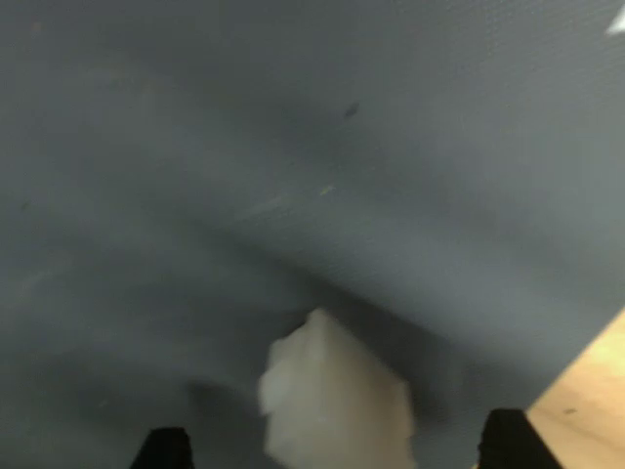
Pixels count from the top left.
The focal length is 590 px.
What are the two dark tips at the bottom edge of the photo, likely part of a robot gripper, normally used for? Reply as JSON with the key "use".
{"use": "gripping and holding objects"}
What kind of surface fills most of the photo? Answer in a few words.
a dark grey, slightly rumpled surface
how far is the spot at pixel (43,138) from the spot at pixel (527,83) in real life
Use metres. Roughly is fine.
~0.07 m.
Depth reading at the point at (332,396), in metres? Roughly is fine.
~0.09 m.
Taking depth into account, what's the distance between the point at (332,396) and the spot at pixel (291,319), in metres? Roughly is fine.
~0.02 m.
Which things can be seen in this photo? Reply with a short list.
pale angular object, dark gripper tips, grey surface, light tan area
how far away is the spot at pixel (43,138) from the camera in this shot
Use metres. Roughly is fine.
~0.09 m.
